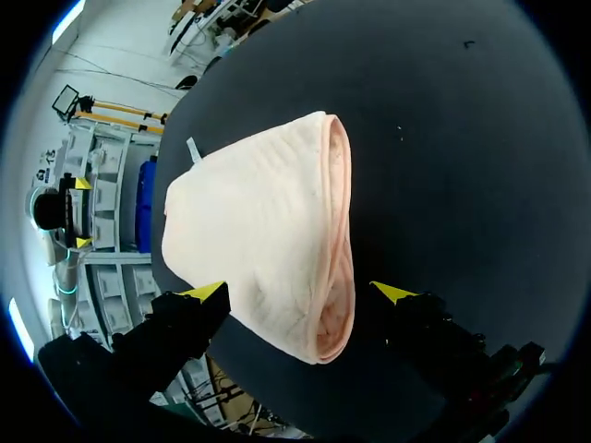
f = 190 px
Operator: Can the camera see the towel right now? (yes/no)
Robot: yes
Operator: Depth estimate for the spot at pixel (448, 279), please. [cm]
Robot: 9.7
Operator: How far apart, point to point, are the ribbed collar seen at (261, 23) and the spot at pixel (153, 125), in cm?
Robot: not found
